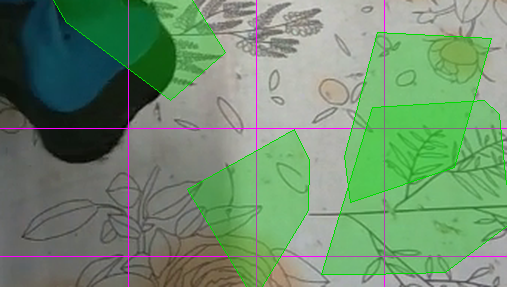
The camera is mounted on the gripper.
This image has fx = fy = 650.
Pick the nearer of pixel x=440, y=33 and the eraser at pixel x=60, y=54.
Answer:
The eraser at pixel x=60, y=54 is in front.
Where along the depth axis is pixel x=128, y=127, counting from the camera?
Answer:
181 millimetres, roughly.
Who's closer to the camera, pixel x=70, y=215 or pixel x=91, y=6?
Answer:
That's pixel x=91, y=6.
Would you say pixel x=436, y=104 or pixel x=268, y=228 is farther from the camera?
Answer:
The more distant is pixel x=436, y=104.
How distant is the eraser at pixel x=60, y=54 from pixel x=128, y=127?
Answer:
I'd say 48 millimetres.
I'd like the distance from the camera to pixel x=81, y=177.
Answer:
It's about 171 millimetres away.
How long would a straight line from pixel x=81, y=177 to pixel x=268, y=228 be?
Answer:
~52 millimetres
